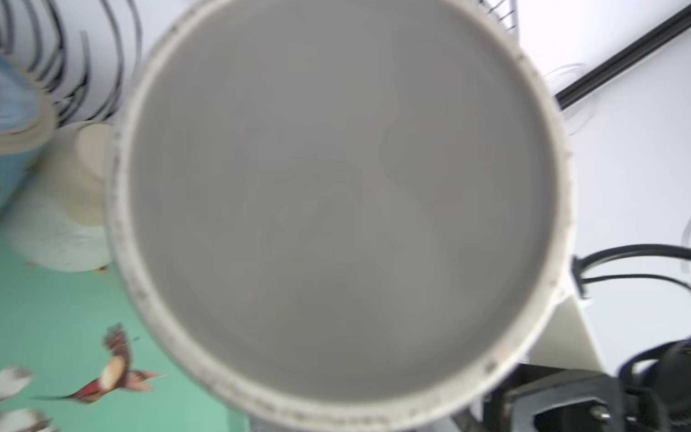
Prompt: Judging by depth only, is the point at (606, 217) nearer to the viewer than the point at (193, 423)?
Response: No.

Prompt: Depth check: which is nearer the camera, the point at (653, 367) or the point at (71, 25)?
Response: The point at (653, 367).

Prompt: The point at (628, 20) or the point at (57, 98), which one's closer?
Response: The point at (57, 98).

Prompt: Please report the distance between the lens and the point at (120, 388). [centimeters]
Response: 25.5 cm.

Prompt: What is the true 3D distance from the point at (71, 25) to the point at (606, 217) (centimeters)?
Response: 85.8 cm.

Prompt: Give me the direct distance from the point at (653, 367) to the point at (628, 20). [centimeters]
Response: 63.5 cm.

Prompt: What distance separates the point at (193, 423) from the point at (120, 388) (centimeters)?
Response: 7.1 cm.

